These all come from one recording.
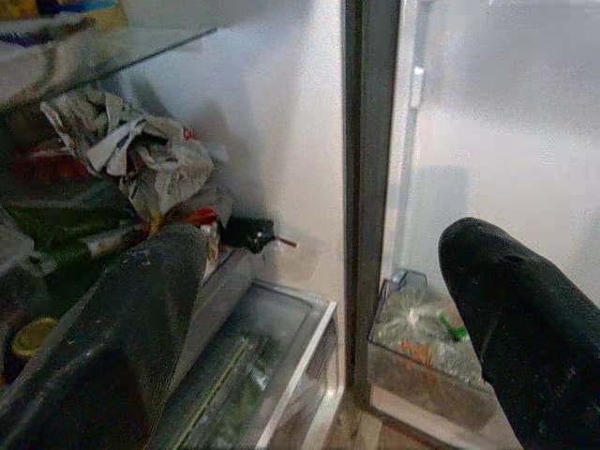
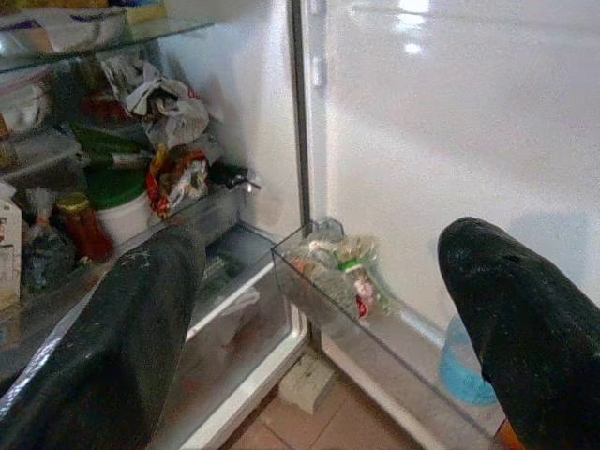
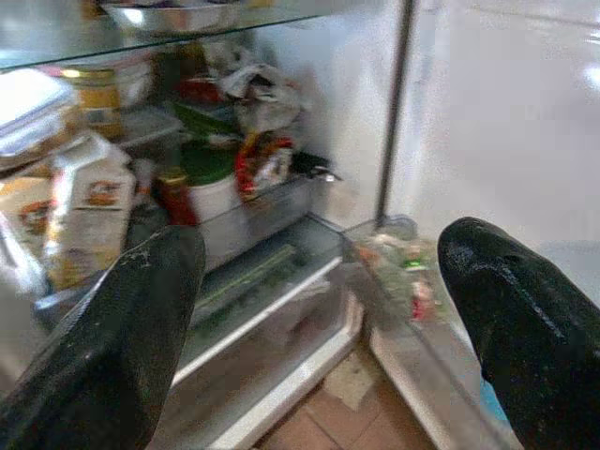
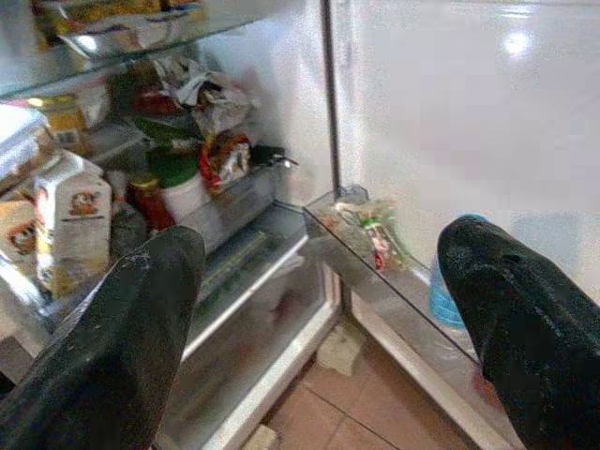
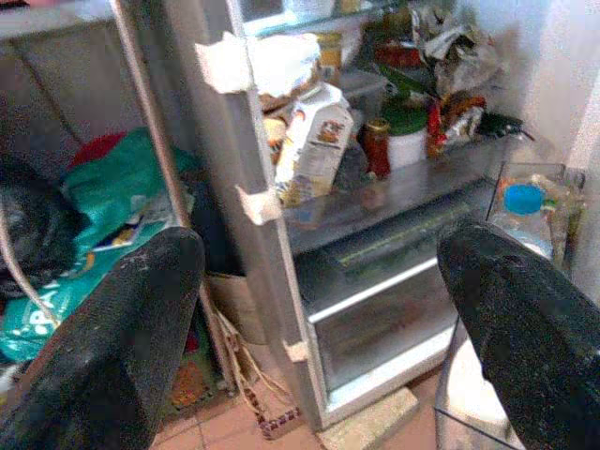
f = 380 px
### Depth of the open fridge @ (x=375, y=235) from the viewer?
27.9in

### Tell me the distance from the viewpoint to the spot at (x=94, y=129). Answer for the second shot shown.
23.4in

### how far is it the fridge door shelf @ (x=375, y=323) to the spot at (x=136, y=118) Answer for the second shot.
19.1in

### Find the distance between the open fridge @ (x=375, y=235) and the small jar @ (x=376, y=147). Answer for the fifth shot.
6.4in

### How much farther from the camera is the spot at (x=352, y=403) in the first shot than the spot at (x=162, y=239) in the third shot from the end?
27.2in

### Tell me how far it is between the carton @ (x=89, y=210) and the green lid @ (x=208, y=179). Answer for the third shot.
6.9in

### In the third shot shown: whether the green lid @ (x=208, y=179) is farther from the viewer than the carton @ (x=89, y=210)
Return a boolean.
true

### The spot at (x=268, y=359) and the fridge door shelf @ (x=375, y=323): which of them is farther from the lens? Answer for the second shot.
the spot at (x=268, y=359)

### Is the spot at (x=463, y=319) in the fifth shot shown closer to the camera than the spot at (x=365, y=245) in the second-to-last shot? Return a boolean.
true

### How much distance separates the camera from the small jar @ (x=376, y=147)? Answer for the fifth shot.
25.3in

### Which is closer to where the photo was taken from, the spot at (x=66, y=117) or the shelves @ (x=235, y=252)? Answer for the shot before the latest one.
the spot at (x=66, y=117)

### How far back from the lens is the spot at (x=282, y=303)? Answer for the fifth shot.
20.6in

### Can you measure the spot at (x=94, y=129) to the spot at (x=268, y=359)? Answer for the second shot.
21.8in

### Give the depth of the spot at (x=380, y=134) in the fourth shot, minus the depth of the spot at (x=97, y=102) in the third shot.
3.9in

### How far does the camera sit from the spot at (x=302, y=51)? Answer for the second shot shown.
19.0in

